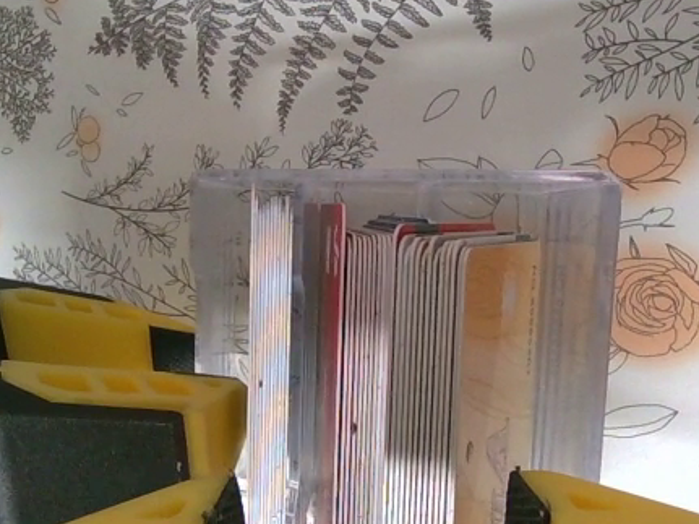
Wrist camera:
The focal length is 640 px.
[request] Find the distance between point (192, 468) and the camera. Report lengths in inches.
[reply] 5.3
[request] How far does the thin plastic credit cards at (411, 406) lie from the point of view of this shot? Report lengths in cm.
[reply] 10.3
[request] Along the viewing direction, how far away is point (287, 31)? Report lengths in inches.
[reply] 7.7
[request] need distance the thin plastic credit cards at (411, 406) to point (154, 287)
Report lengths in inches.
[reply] 5.6
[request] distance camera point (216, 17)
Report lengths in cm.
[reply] 20.5
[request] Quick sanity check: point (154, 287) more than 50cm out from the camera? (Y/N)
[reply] N.
